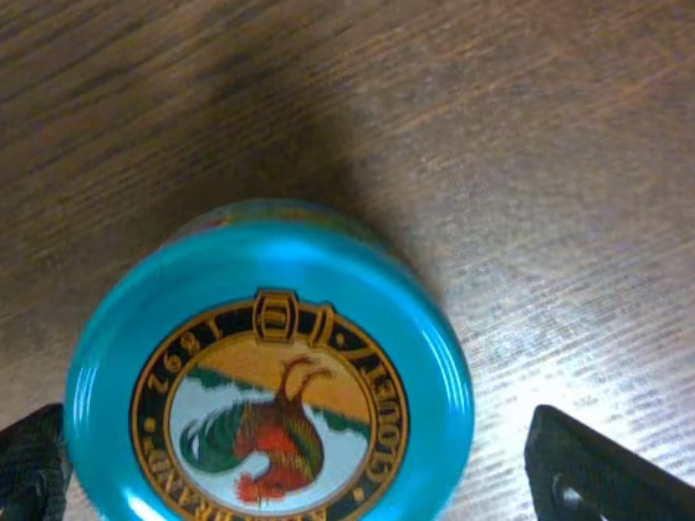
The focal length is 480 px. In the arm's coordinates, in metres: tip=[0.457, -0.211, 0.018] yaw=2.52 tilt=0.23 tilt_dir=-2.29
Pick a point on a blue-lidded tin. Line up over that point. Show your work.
Blue-lidded tin: at (270, 367)
Spot straight below the gripper: (299, 430)
Gap right in the image ≈ -0.006 m
Gap up in the image ≈ 0.018 m
Image right, in the arm's axes = (cos(yaw), sin(yaw)) = (cos(2.52), sin(2.52)) = (-0.813, 0.582)
Image up, in the arm's axes = (-sin(yaw), cos(yaw)) = (-0.582, -0.813)
Move = gap right · image right + gap up · image up = -0.006 · (-0.813, 0.582) + 0.018 · (-0.582, -0.813) = (-0.006, -0.018) m
New position = tip + move = (0.457, -0.211) + (-0.006, -0.018) = (0.451, -0.229) m
Length of the move = √((-0.006)² + (-0.018)²) = 0.019 m
Lined up before moving (within 0.02 m)? 0.019 < 0.02, so yes
